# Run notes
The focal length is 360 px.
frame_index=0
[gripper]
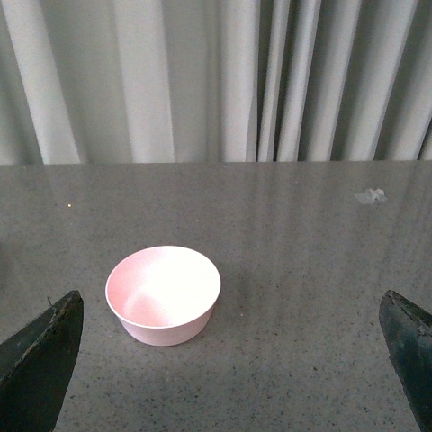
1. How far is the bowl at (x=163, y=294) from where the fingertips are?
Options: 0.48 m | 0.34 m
0.34 m
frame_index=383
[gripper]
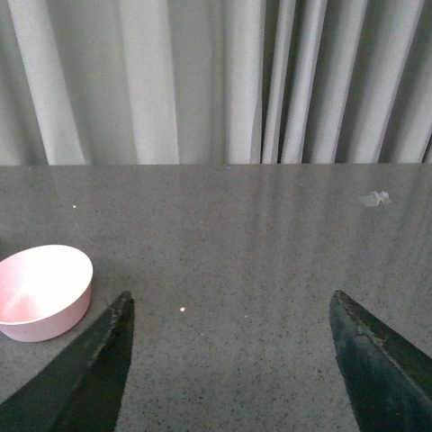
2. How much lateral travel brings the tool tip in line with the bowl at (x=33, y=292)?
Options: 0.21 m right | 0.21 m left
0.21 m left
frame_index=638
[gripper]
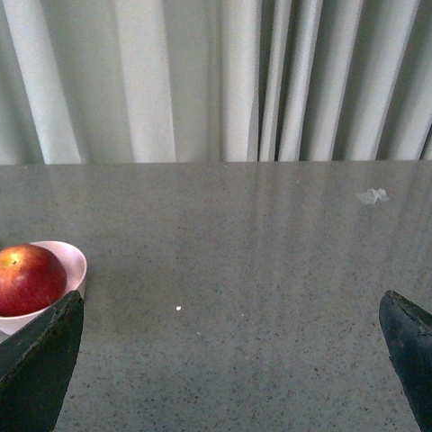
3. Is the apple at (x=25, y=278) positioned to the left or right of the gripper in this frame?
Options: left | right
left
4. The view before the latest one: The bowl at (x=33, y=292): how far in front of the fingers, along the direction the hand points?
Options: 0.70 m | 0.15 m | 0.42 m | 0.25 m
0.25 m
